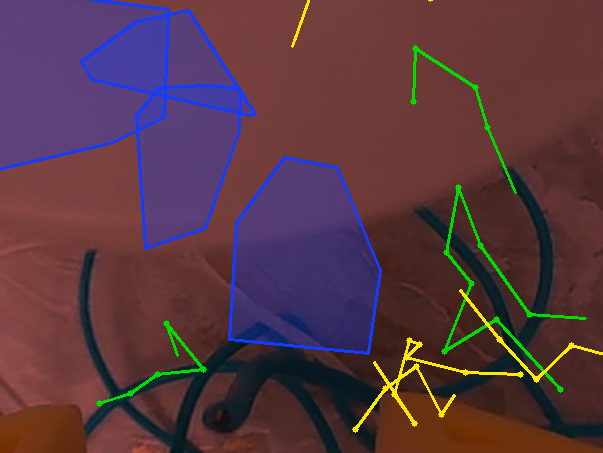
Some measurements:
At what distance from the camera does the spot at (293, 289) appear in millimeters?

approximately 143 mm

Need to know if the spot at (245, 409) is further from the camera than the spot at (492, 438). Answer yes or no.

yes

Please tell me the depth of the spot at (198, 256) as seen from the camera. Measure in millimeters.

approximately 144 mm

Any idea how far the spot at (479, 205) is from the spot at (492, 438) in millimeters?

approximately 63 mm

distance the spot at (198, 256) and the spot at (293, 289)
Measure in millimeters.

approximately 17 mm

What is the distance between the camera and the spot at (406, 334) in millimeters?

approximately 142 mm

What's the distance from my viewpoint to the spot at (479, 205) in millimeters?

approximately 141 mm

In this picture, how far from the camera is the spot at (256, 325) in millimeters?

approximately 143 mm

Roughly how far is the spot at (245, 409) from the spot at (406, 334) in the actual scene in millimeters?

approximately 30 mm

